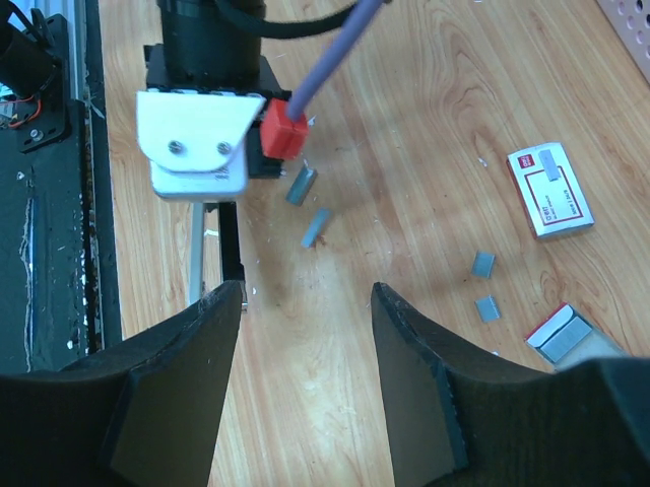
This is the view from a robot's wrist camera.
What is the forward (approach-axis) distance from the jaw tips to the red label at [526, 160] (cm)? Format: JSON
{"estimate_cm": 15.8}
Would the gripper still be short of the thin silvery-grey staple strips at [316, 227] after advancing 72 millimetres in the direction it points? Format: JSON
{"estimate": true}
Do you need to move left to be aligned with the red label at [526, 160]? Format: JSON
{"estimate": false}
